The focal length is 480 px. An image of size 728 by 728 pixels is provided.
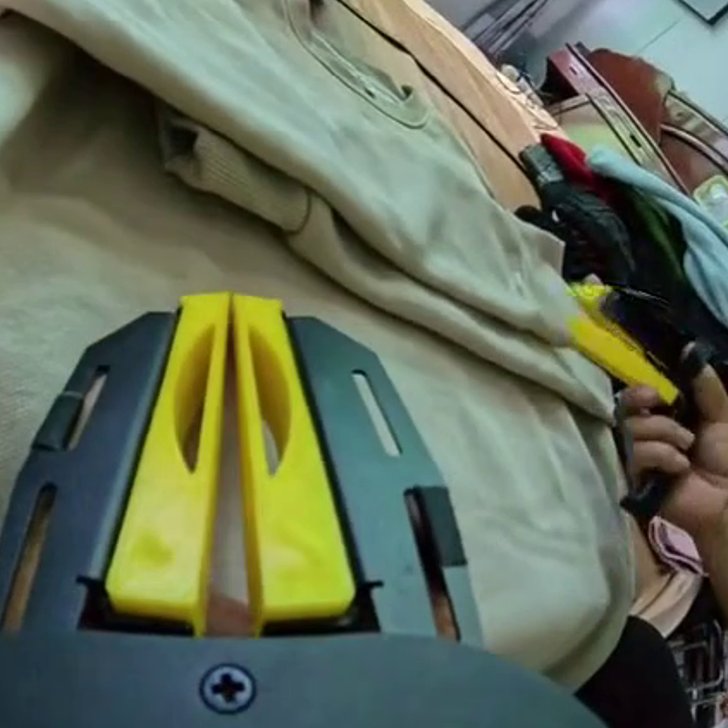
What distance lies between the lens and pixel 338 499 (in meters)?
0.081

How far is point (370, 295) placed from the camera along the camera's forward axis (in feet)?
0.910

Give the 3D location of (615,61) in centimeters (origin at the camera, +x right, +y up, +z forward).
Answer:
(138.4, 144.3, 207.0)

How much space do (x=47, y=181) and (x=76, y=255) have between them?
36 mm

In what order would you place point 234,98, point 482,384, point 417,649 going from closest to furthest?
point 417,649 < point 234,98 < point 482,384

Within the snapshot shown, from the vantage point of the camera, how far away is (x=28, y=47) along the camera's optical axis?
132mm

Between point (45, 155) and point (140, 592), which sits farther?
point (45, 155)

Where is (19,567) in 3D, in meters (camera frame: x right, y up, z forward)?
(-0.049, -0.033, 0.057)

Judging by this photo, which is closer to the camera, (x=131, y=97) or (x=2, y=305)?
(x=2, y=305)

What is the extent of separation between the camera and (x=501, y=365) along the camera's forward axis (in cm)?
39.3

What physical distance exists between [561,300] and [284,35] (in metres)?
0.396

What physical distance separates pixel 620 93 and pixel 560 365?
223.4 centimetres

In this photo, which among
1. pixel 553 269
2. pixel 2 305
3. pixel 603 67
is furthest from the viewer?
pixel 603 67

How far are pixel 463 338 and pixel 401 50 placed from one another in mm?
670

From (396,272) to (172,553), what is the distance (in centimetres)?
25.6

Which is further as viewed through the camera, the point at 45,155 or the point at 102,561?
the point at 45,155

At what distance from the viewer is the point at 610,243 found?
2.786 ft

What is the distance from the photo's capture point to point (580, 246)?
2.813 ft

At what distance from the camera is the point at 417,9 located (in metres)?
1.263

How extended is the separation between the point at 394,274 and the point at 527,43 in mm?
2979

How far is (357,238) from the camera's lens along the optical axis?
0.897 feet

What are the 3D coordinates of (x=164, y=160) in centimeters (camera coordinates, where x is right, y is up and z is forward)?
(-8.8, 9.4, 19.6)

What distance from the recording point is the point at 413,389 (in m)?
0.283
